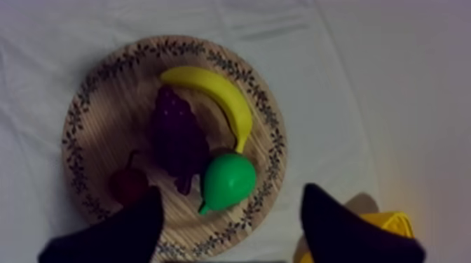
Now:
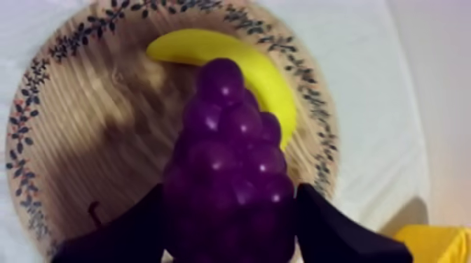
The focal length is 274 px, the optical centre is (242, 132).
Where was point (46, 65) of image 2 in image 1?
[95, 81]
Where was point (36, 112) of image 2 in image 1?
[87, 109]
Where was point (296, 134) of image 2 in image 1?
[254, 134]
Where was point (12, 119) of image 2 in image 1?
[70, 112]
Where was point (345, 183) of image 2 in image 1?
[294, 173]
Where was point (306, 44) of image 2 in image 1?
[261, 75]
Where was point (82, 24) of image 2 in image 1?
[119, 58]
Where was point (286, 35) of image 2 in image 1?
[247, 69]
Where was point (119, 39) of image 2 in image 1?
[142, 69]
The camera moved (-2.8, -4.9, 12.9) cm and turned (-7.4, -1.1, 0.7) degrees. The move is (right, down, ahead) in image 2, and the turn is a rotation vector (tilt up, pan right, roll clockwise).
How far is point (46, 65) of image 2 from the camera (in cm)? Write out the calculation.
Same point in image 1: (95, 81)
Lens distortion: too large to triangulate
Depth by eye ≈ 16.7 cm
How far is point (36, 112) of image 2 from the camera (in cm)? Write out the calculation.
Same point in image 1: (87, 109)
Lens distortion: too large to triangulate
Depth by eye ≈ 16.6 cm
